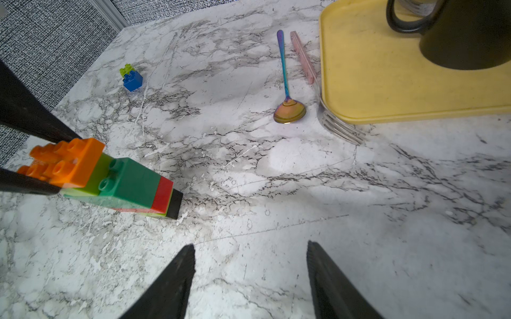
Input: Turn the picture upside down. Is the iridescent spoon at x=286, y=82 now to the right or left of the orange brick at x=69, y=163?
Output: left
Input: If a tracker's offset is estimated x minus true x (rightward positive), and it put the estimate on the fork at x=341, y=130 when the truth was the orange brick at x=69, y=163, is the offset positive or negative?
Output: positive
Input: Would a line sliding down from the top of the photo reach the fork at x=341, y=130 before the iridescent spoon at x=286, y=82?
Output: no
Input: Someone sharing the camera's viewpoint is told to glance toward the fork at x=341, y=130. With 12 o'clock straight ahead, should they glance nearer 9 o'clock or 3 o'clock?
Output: 3 o'clock
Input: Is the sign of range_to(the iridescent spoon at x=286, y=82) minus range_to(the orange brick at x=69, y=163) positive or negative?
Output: positive
